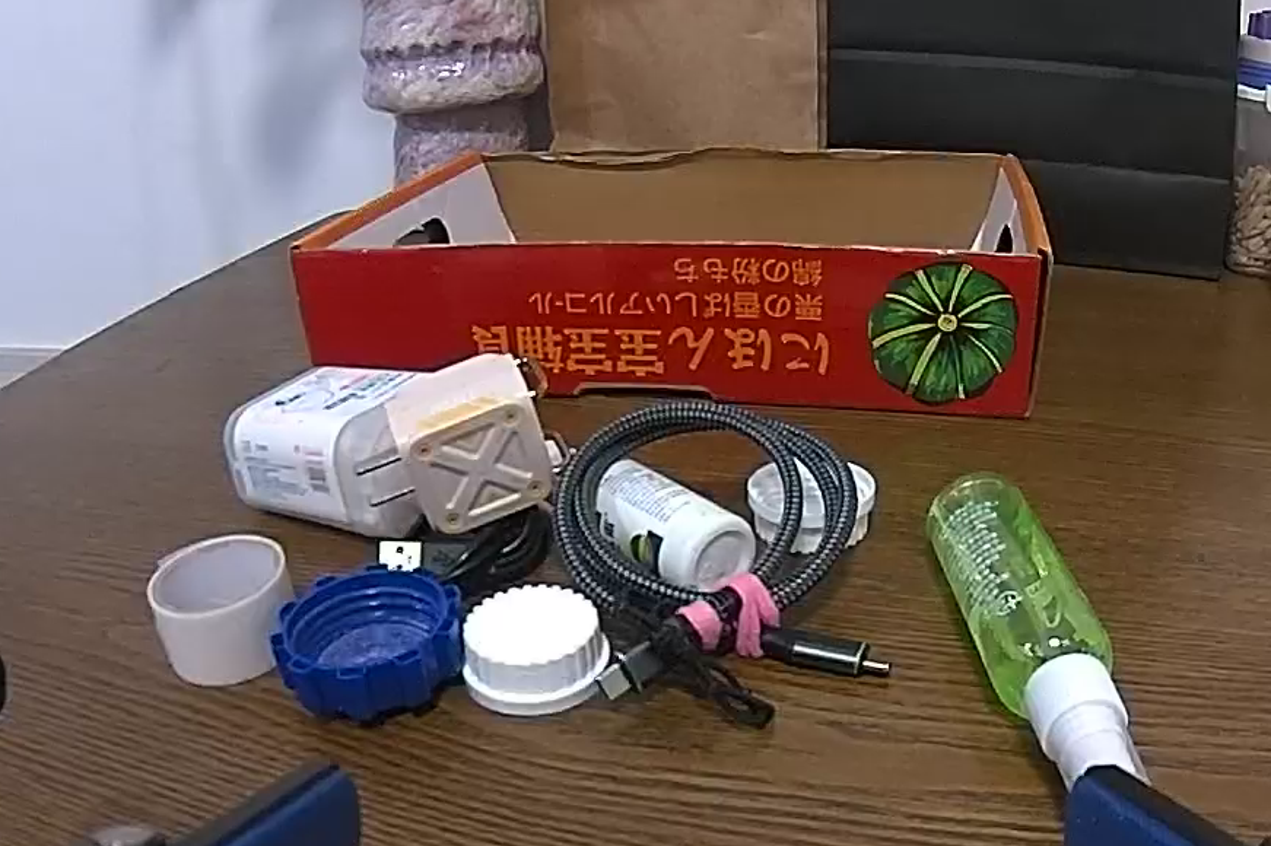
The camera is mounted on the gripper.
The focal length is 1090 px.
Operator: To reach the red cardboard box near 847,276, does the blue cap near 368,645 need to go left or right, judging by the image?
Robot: right
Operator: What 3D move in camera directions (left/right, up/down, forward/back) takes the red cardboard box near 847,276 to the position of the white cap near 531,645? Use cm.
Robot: 9.9 to the left, 12.8 down, 13.4 back
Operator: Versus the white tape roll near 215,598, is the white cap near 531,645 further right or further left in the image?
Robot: right
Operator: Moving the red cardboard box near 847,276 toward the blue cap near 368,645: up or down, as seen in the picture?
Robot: down
